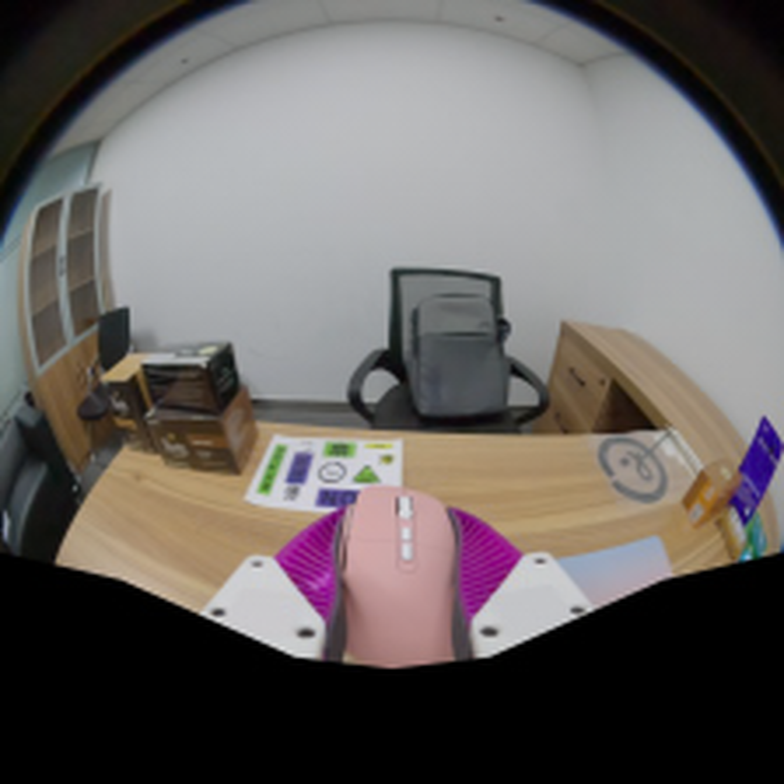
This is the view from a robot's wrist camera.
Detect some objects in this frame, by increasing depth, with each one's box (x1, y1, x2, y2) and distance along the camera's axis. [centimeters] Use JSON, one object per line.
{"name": "black box", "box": [144, 343, 238, 413], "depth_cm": 31.5}
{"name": "brown cardboard box", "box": [147, 388, 259, 472], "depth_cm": 35.4}
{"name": "white sticker sheet", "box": [245, 438, 402, 514], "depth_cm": 39.6}
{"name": "wooden drawer cabinet", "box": [536, 326, 651, 434], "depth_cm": 92.6}
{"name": "gray backpack", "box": [406, 294, 511, 420], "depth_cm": 97.7}
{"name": "black office chair", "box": [346, 270, 550, 434], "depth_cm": 108.9}

